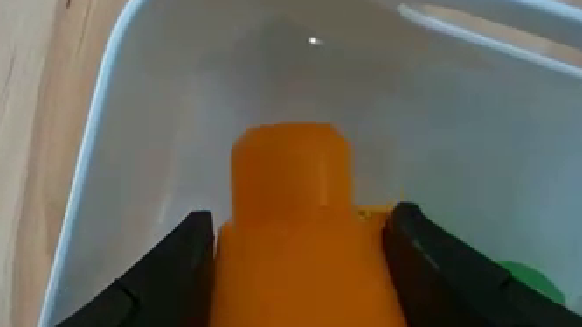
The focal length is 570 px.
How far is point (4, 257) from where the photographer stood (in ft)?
0.528

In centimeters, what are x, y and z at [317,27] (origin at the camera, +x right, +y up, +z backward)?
(0.7, 3.6, -15.1)

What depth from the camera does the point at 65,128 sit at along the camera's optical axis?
0.504 ft

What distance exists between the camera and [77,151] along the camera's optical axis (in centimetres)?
15.5

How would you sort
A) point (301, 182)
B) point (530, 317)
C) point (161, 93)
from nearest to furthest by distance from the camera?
1. point (530, 317)
2. point (301, 182)
3. point (161, 93)

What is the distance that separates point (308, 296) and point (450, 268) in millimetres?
21

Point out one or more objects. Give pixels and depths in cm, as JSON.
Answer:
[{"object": "orange block", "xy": [304, 285], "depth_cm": 8.9}]

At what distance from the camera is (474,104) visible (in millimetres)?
159

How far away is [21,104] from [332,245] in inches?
4.09

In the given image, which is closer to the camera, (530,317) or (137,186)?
(530,317)

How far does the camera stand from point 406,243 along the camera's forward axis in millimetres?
89

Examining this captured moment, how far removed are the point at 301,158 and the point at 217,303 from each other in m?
0.030

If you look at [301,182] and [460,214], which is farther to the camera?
[460,214]

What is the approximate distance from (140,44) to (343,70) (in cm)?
5.4

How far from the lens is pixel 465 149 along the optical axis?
0.526ft

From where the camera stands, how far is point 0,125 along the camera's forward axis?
15.2 cm

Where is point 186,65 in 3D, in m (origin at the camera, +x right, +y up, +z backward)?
(-0.028, 0.026, -0.149)

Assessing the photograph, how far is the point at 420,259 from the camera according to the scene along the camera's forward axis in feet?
0.276
